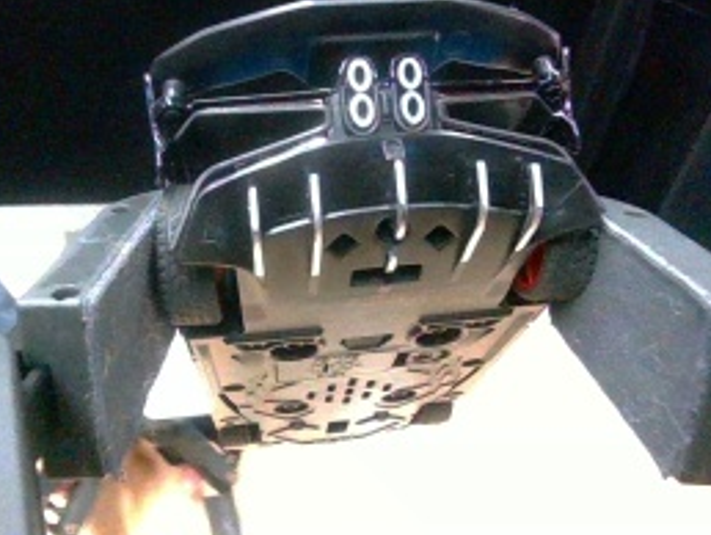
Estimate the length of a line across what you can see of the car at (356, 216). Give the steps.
Actual size ≈ 6.1 cm
Opposite edges: (158, 236), (594, 193)
Size in pixels = √((594 - 158)² + (236 - 193)²) = 438 px
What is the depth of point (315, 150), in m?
0.075
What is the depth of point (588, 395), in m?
0.519
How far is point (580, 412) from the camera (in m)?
0.501
